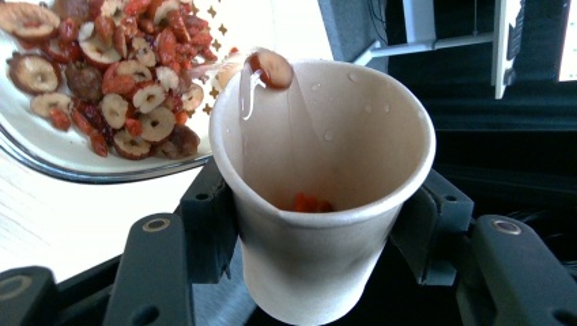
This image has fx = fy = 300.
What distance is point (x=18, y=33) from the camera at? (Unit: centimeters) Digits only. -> 10.8
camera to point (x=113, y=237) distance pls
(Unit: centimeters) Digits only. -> 24.5
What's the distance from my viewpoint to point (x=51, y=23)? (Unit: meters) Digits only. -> 0.113
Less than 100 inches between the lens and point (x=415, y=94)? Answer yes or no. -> Yes
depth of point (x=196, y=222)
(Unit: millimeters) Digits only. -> 73
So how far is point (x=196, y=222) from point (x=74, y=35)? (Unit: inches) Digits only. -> 4.0
